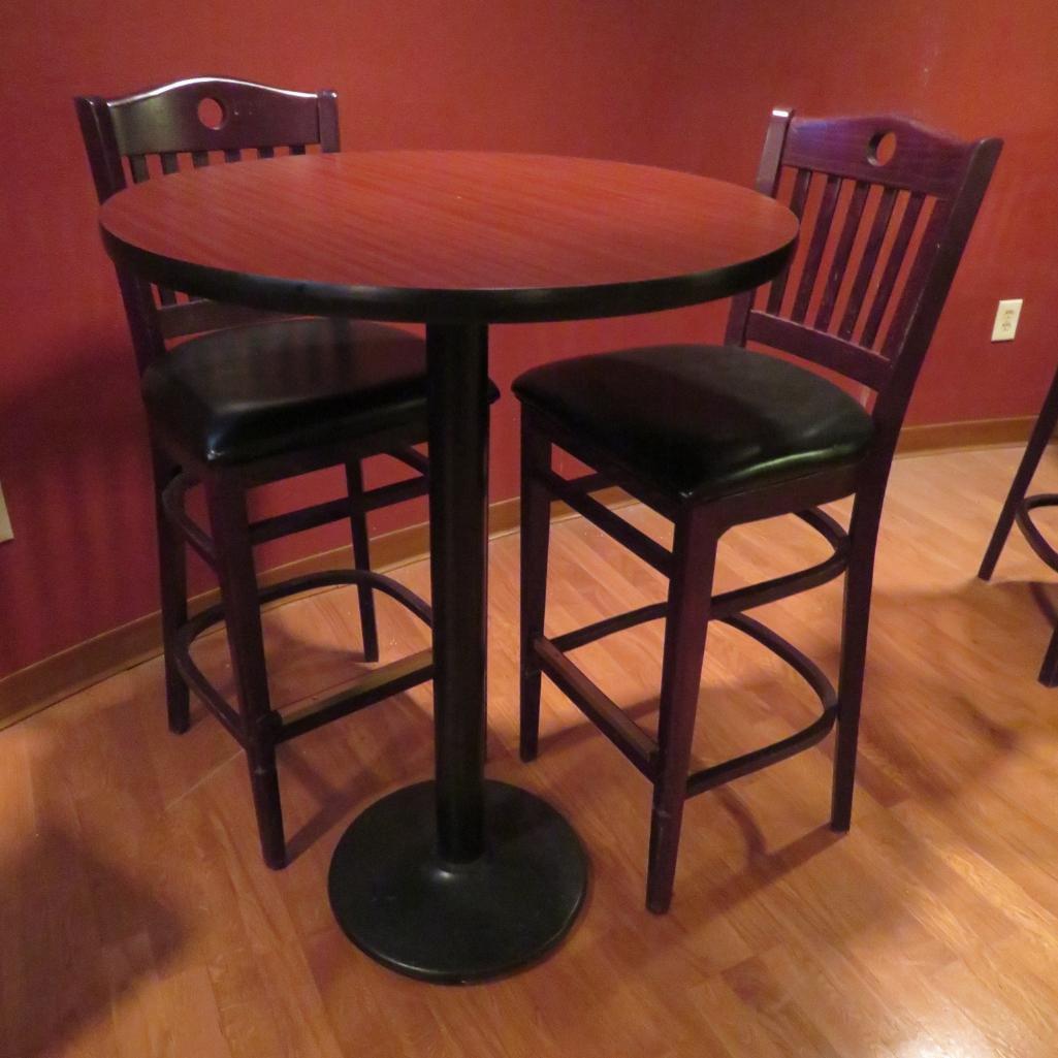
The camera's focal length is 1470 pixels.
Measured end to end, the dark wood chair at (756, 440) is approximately 1.171 m.
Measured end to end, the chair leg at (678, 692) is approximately 0.562 m.
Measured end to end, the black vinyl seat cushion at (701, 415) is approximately 0.493 m.
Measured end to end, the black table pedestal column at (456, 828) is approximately 0.958 m.
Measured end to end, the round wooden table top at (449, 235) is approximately 0.818 m.
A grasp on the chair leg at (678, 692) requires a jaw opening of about 0.049 m.
